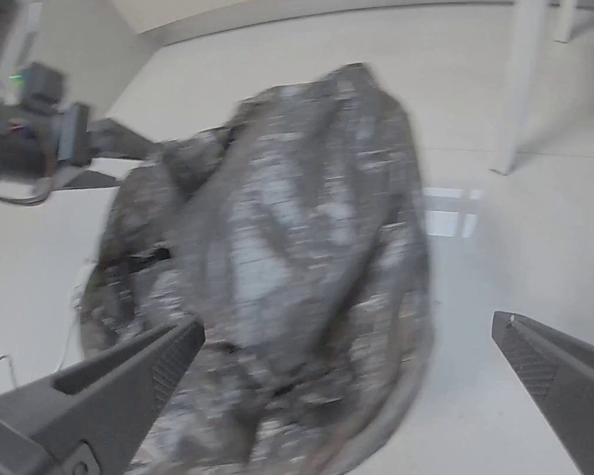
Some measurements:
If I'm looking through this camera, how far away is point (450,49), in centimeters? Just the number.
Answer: 48.0
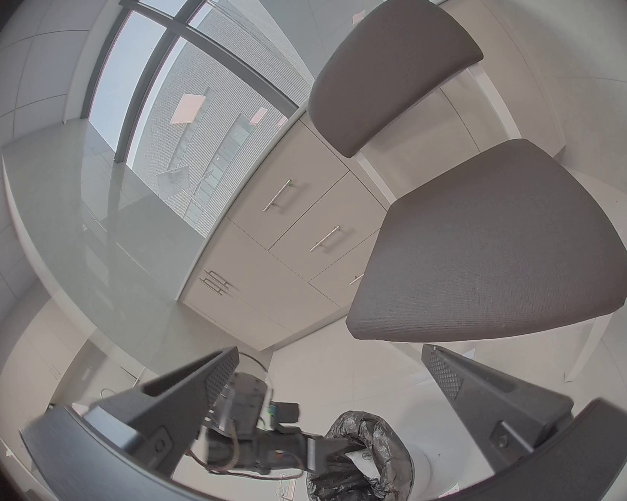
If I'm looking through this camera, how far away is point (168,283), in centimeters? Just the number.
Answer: 109.5
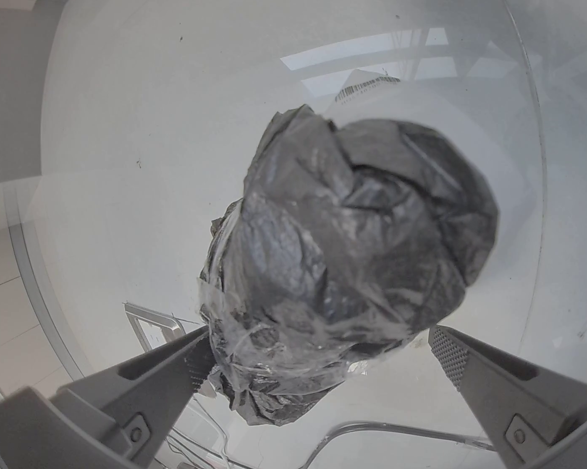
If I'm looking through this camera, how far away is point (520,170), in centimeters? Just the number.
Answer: 7.8
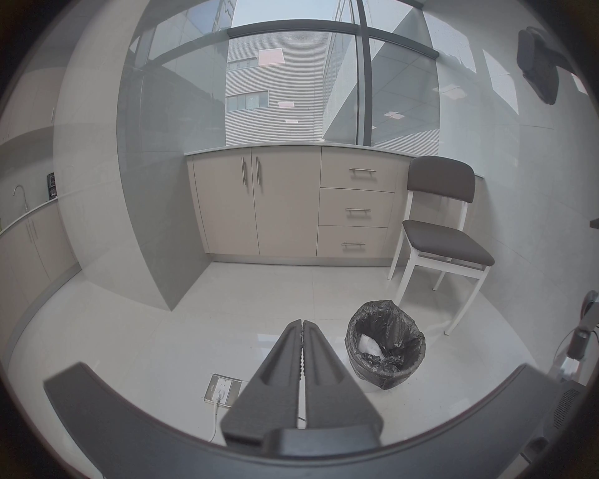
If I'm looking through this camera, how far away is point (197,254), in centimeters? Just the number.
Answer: 97.2
